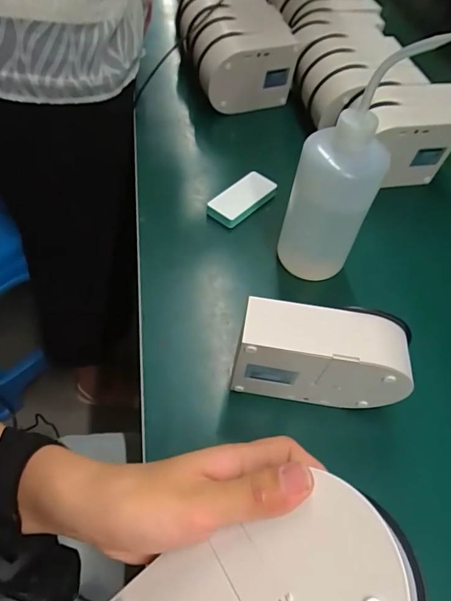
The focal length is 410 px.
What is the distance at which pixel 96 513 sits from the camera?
19.7 cm

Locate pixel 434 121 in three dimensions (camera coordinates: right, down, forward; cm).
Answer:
(23.9, -20.6, 48.2)

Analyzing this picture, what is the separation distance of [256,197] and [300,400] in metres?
0.26

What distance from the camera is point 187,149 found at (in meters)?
0.60

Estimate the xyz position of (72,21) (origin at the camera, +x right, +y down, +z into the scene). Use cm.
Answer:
(-18.6, -34.0, 49.5)

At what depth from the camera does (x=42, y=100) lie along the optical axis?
0.53 metres

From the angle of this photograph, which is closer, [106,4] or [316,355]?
[316,355]

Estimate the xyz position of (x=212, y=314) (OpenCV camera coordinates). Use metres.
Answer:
(-0.013, 0.014, 0.425)

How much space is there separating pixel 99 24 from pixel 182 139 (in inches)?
6.81

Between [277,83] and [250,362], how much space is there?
1.556 ft

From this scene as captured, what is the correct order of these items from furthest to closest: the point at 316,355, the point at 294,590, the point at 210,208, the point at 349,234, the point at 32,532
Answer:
the point at 210,208 > the point at 349,234 > the point at 316,355 > the point at 32,532 > the point at 294,590

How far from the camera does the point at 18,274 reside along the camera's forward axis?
85.1 cm

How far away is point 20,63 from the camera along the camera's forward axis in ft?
1.61

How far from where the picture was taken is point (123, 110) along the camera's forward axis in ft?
1.97

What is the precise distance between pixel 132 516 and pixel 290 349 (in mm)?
152

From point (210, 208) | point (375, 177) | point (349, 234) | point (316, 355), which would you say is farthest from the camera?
point (210, 208)

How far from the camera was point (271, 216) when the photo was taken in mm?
515

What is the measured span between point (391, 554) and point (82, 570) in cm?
30.7

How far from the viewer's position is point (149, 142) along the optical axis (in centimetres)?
60.3

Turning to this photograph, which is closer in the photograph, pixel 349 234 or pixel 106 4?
pixel 349 234

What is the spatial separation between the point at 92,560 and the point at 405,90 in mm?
616

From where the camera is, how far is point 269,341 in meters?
0.30
